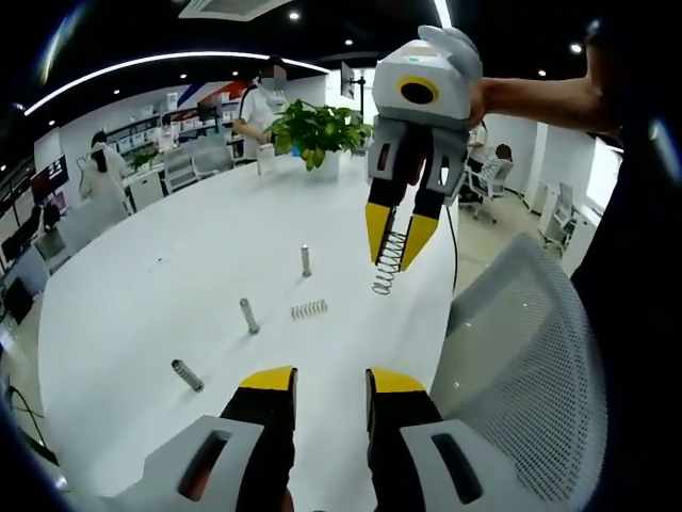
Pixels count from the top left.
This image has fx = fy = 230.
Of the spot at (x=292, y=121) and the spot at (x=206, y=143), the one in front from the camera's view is the spot at (x=292, y=121).
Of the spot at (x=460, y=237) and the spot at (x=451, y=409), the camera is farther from the spot at (x=460, y=237).
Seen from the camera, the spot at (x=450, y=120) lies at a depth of 129 millimetres.
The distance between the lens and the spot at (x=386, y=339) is 282 millimetres.
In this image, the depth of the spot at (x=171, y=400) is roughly 185 millimetres.
